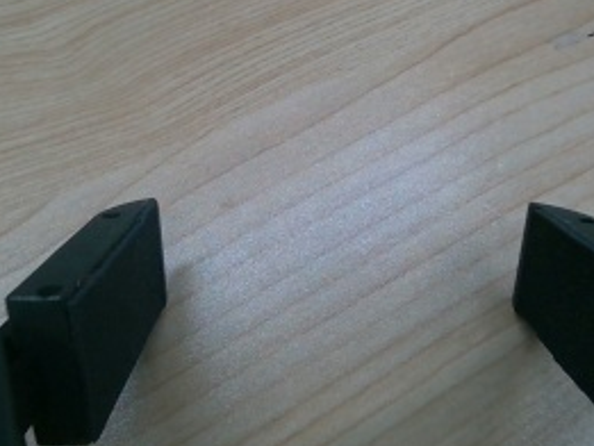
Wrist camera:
[INFO] nearer item, point (290,372) vs point (260,146): point (290,372)
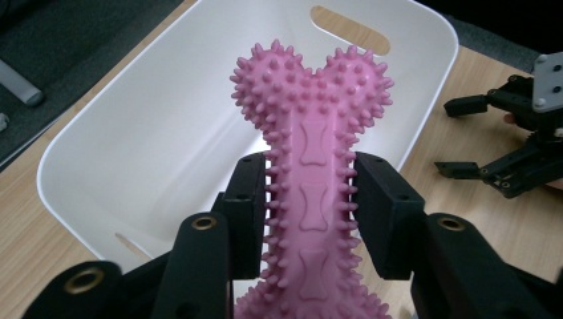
[INFO] nearer item, point (320,118) vs point (412,154): point (320,118)
